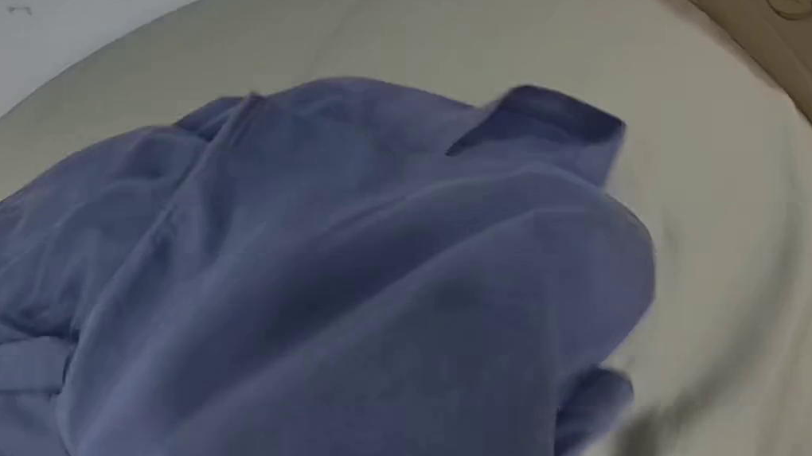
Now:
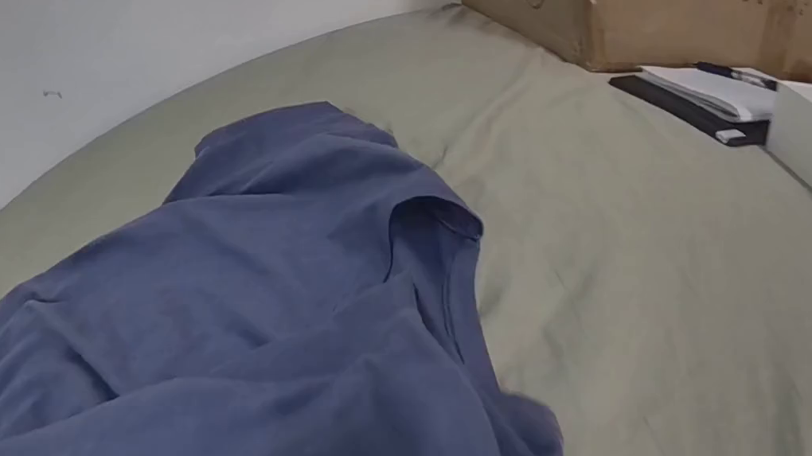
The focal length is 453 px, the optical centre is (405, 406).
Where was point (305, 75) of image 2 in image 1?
[366, 20]
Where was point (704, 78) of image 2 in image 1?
out of view
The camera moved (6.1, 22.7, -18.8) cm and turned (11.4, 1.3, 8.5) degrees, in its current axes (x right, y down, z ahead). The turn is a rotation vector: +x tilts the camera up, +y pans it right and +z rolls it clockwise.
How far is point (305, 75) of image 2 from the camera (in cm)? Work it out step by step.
Match in image 1: (366, 20)
Lens distortion: too large to triangulate
Depth ≈ 52.1 cm
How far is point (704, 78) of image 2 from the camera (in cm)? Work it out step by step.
Match in image 1: out of view, so can't triangulate
Depth ≈ 31.3 cm
